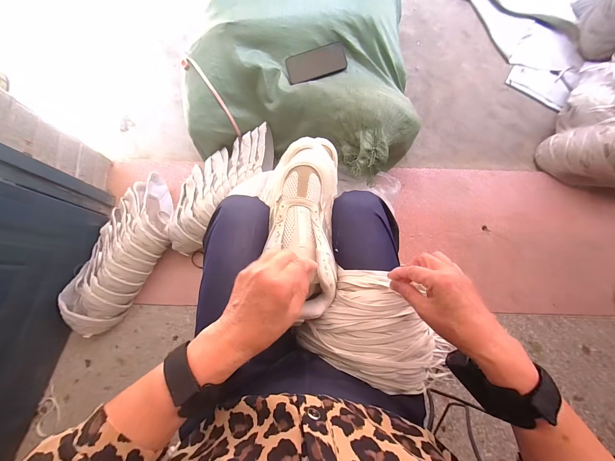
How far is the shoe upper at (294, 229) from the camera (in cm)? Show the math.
Edges: (299, 138), (299, 322)
Real span across the line of sight: about 27.8 cm
Span in pixels = 322 - 138 = 184 px
Focal length: about 260 px
Distance from the camera = focal length * real span / span in pixels = 260 * 27.8 / 184 = 39.3 cm
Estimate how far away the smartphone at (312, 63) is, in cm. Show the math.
Edges: (286, 72), (345, 54)
Real span across the line of sight: about 16.9 cm
Span in pixels = sqrt((345 - 286)^2 + (72 - 54)^2) = 62 px
Distance from the camera = focal length * real span / span in pixels = 260 * 16.9 / 62 = 70.9 cm
